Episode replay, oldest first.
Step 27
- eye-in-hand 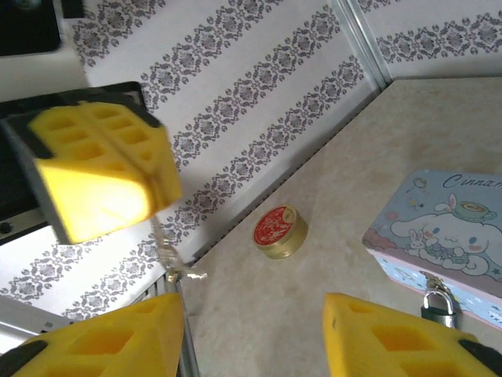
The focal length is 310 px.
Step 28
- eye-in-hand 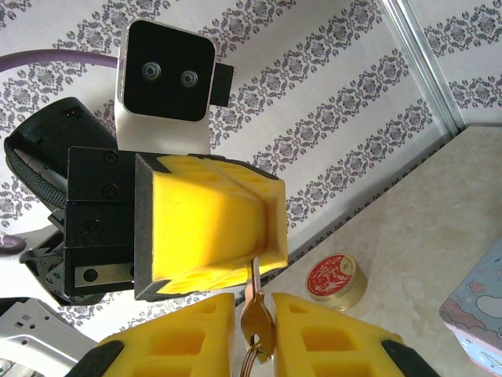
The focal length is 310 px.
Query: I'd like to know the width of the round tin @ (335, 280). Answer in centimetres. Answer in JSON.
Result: {"estimate_cm": 9.1}
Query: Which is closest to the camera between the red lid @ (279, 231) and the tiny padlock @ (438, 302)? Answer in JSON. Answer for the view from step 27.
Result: {"estimate": "tiny padlock"}
